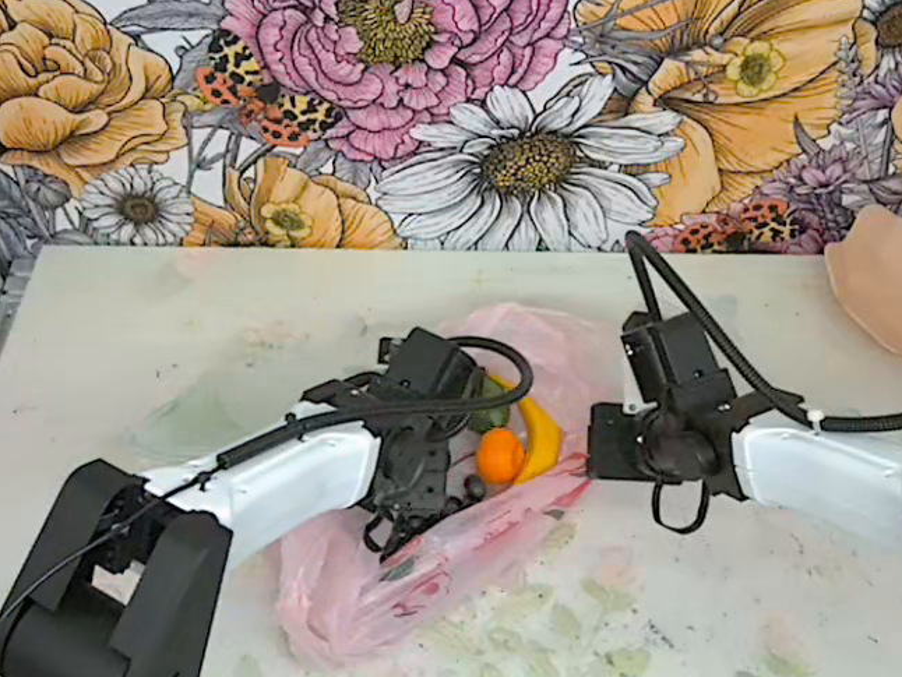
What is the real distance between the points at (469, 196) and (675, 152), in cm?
23.3
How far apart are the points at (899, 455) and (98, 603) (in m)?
0.459
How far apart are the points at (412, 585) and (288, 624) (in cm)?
11.5
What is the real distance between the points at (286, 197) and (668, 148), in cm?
43.1
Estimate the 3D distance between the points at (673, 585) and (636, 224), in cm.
45.1
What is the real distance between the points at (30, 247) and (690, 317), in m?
0.834
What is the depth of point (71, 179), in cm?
119.4
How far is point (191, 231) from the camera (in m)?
1.250
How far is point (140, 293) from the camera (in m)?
1.230
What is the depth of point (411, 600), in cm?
91.1
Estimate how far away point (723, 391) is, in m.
0.805
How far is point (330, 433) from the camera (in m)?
0.673
